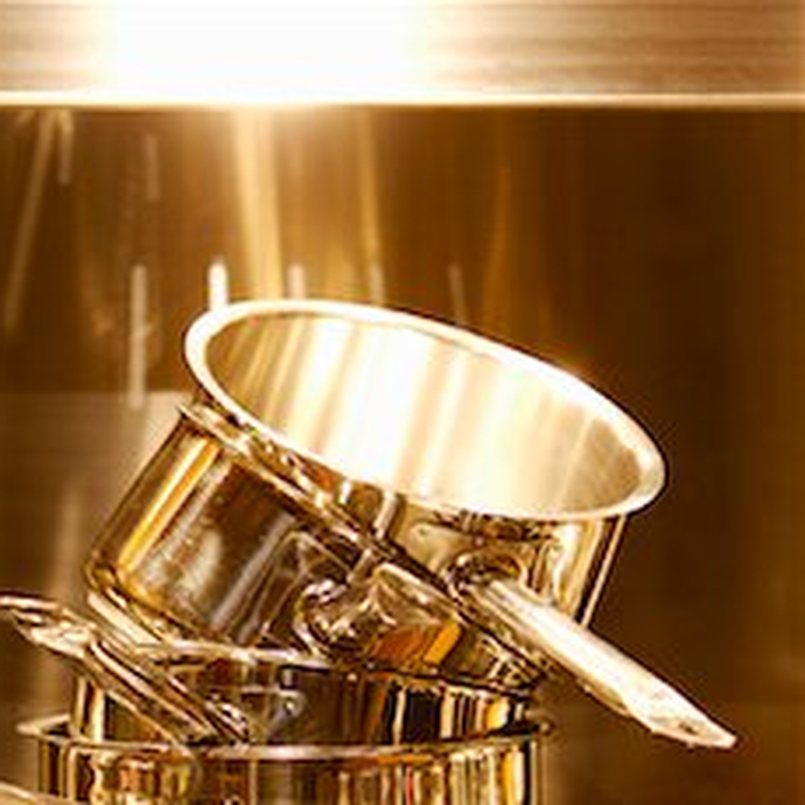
Q1. How far does the pot rim at (355,757) extend at its longest? In m, please.
A1. 0.22 meters.

Q2. Tell me the distance between the camera and the pot rim at (355,757). In m, please.
A2. 1.53 meters.

